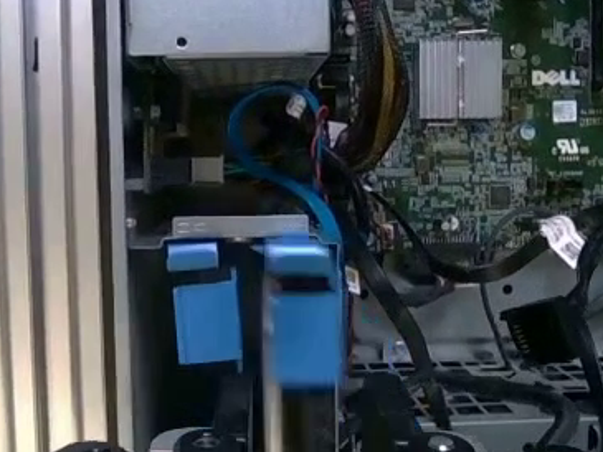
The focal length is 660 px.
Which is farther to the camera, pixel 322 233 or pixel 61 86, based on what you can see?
pixel 61 86

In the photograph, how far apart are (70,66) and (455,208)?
8.87 inches

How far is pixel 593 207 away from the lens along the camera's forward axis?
1.185ft

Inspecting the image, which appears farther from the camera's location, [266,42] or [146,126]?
[146,126]

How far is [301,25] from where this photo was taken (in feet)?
0.649

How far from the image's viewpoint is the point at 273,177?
0.268 metres

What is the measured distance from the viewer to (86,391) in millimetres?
370

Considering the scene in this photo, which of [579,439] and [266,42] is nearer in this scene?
[266,42]

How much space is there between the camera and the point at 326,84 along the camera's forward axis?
0.331 meters

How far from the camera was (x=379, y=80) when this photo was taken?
0.267m

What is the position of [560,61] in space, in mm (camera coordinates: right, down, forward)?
(138, -88, 353)

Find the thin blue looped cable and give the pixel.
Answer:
(237, 132)

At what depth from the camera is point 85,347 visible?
1.207 feet

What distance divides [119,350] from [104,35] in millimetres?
95

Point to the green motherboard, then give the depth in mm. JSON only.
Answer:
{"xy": [504, 160], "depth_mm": 355}

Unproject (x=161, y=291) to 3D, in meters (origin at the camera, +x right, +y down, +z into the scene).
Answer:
(-0.048, 0.022, 0.223)

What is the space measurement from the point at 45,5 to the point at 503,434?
317 mm

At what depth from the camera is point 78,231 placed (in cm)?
36.1

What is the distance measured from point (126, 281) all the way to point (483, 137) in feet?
0.741
